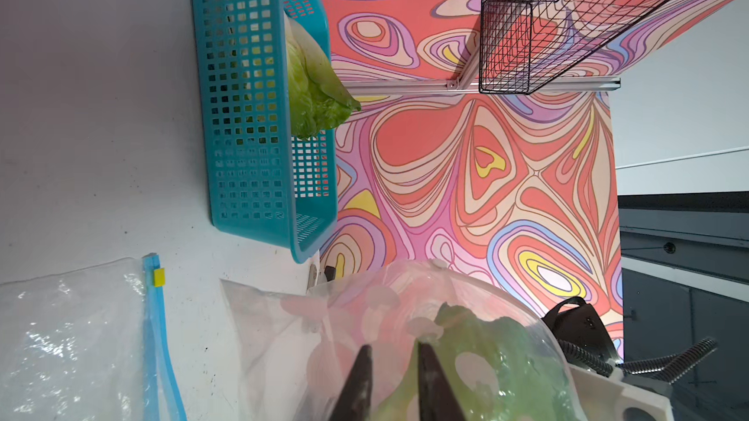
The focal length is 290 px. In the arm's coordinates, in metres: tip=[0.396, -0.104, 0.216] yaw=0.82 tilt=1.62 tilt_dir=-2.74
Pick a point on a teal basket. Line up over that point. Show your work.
Teal basket: pixel (270, 171)
Where the gripper would land: left of the picture
Error right in the picture: about -0.198 m, ignoring height (the point only appears right of the landing spot because of the viewpoint)
Error up in the picture: about 0.114 m
Picture right, in the arm's axes = (cos(yaw), sin(yaw)) = (cos(0.82), sin(0.82)) = (0.682, 0.731)
Picture up, in the arm's axes = (-sin(yaw), cos(yaw)) = (-0.731, 0.682)
Move = error right * picture right + error up * picture up = -0.198 * (0.682, 0.731) + 0.114 * (-0.731, 0.682) = (-0.218, -0.067) m
Goal = tip + move = (0.396, -0.104) + (-0.218, -0.067) = (0.178, -0.171) m
Distance to move = sqrt((-0.218)^2 + (-0.067)^2) = 0.228 m
Already lined up (within 0.02 m)? 0.228 >= 0.02, so no
